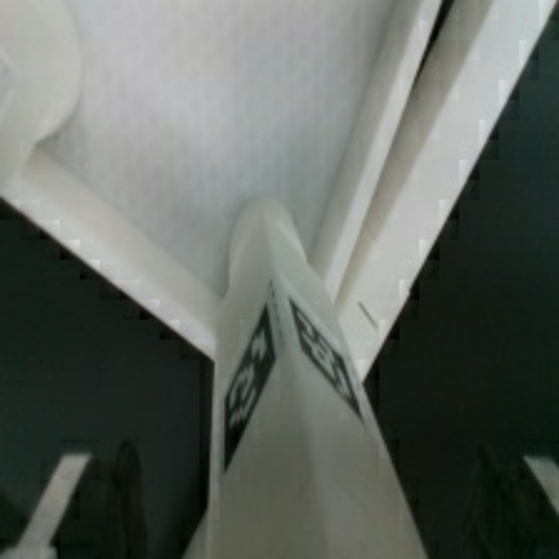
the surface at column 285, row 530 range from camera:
7 centimetres
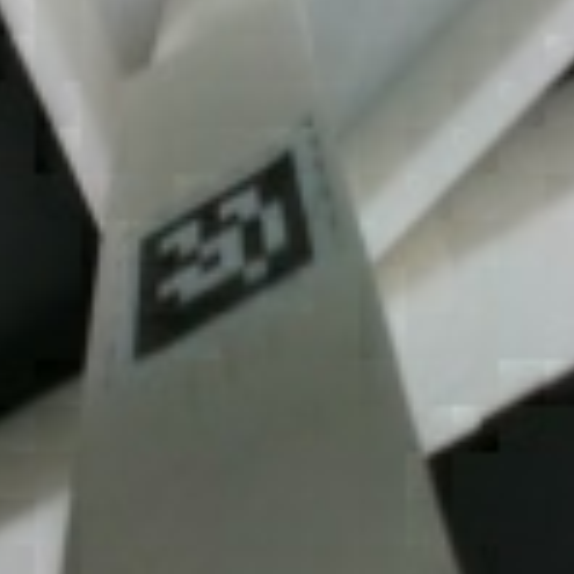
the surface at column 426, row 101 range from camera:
18 centimetres
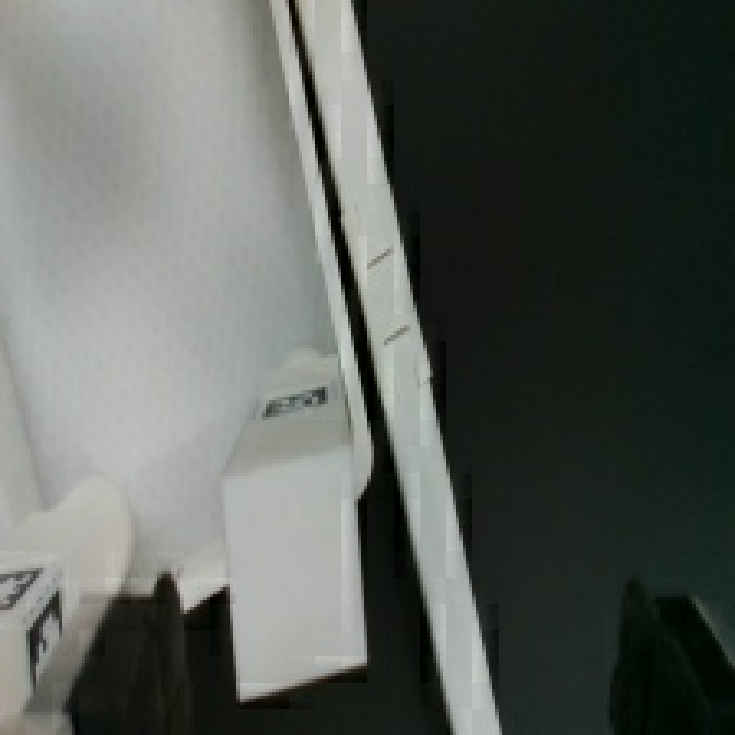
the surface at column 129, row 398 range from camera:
23 centimetres
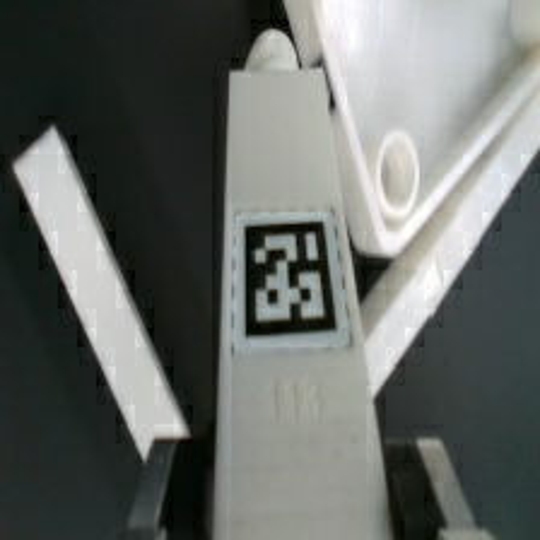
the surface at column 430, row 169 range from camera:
28 centimetres
